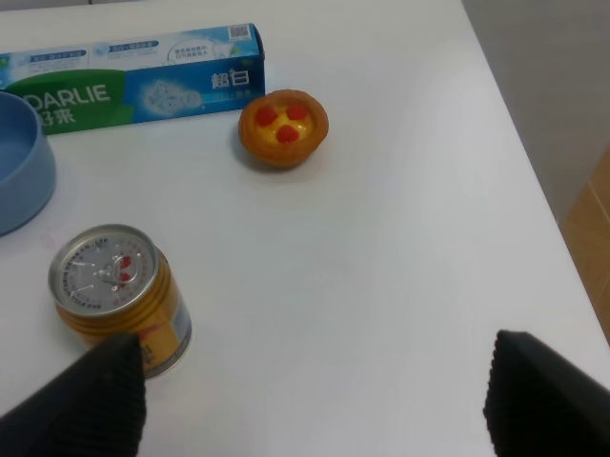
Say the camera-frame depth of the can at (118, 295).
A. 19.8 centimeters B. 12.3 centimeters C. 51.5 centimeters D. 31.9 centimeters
D
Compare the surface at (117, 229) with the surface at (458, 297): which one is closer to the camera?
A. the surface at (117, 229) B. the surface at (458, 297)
A
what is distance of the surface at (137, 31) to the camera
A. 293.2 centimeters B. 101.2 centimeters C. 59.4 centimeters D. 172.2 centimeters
C
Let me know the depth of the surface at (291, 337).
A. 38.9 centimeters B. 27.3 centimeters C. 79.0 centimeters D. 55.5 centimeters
A
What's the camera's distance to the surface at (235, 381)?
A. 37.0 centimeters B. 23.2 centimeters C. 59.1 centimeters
A
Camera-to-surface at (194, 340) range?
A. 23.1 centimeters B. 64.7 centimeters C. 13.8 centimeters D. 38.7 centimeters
D
